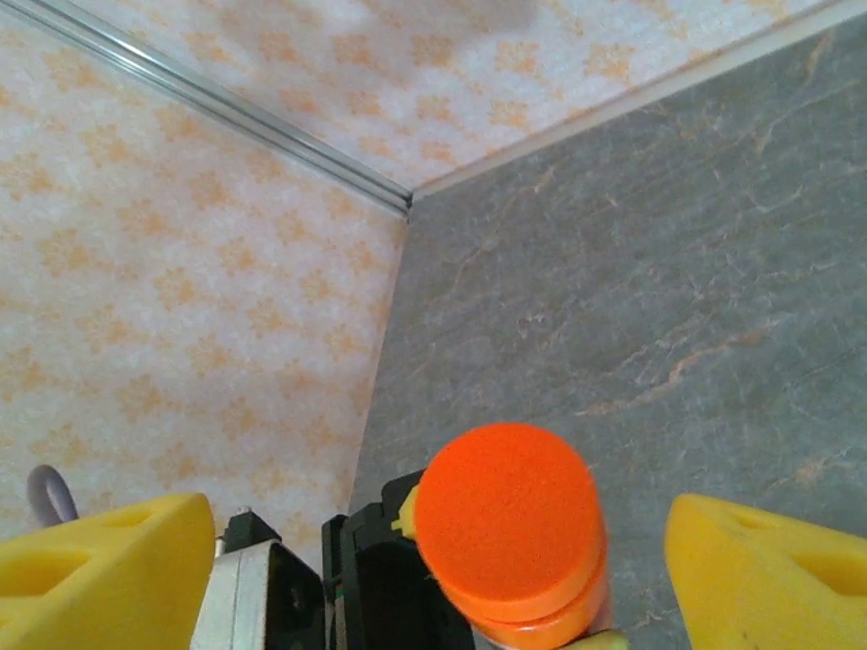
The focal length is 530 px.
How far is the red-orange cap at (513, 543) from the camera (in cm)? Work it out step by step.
Physical size ≈ 5.1 cm
Edge pixels: (484, 427), (532, 619)
Apparent size = √((532 - 484)² + (619 - 427)²) = 198 px
Depth = focal length · physical size / apparent size = 530 · 5.1 / 198 = 13.7 cm
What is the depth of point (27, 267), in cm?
58.6
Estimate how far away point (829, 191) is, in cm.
37.8
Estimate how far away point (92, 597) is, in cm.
6.2
